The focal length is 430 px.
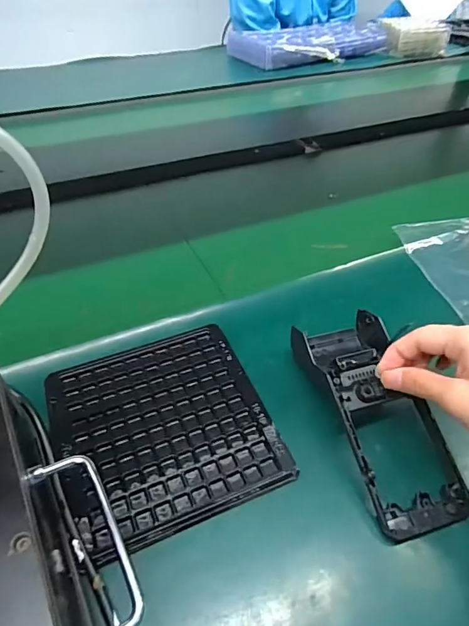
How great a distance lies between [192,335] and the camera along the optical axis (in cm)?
40.6

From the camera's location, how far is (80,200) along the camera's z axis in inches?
25.52

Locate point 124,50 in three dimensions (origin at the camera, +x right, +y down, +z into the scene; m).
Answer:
(-0.599, -1.428, 2.342)

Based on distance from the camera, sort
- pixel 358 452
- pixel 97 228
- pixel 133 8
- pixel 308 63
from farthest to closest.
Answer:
pixel 133 8, pixel 308 63, pixel 97 228, pixel 358 452

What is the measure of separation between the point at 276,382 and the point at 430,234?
302 mm

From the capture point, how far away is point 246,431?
345 mm

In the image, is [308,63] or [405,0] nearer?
[308,63]

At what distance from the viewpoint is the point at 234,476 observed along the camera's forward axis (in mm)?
319

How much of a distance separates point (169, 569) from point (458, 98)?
1532 millimetres

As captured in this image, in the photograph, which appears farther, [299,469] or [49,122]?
[49,122]

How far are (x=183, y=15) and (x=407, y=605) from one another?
2.74m

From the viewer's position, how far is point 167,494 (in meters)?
0.31

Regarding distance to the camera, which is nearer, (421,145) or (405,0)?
(421,145)

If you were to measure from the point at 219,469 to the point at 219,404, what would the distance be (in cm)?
5.5

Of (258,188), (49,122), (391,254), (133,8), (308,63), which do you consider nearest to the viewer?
(391,254)

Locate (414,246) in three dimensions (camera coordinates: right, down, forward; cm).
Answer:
(21.9, -8.1, 52.2)

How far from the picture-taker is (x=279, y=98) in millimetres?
1108

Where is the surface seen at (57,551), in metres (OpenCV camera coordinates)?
(-0.109, 0.147, 0.265)

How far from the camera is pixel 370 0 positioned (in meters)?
2.30

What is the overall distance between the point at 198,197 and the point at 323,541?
1.902 feet

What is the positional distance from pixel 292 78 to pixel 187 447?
3.561 feet

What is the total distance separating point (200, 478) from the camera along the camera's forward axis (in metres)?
0.32

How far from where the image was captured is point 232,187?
75.1 cm
